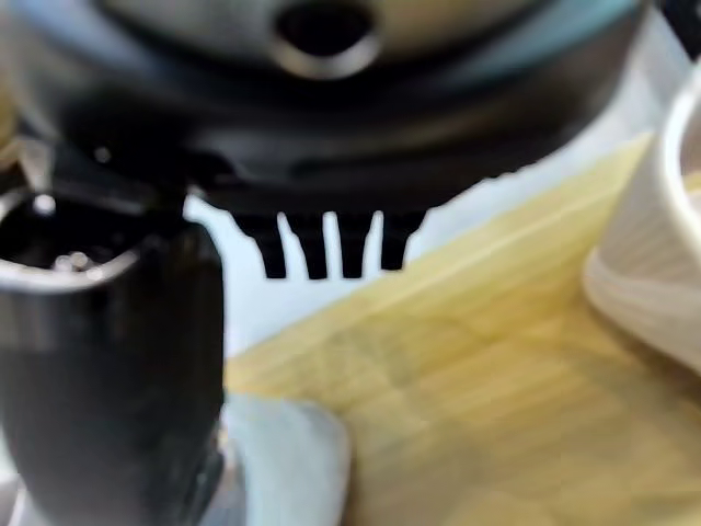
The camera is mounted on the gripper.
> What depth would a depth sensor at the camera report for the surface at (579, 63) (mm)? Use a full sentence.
The estimated depth of the surface at (579, 63) from the camera is 42 millimetres.
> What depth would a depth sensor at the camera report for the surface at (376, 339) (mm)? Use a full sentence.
The estimated depth of the surface at (376, 339) from the camera is 254 millimetres.
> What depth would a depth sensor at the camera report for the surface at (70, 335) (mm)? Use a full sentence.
The estimated depth of the surface at (70, 335) from the camera is 59 millimetres.
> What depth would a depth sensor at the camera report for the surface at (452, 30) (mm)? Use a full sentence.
The estimated depth of the surface at (452, 30) from the camera is 40 millimetres.
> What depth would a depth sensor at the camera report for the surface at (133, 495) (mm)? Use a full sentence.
The estimated depth of the surface at (133, 495) from the camera is 88 millimetres.
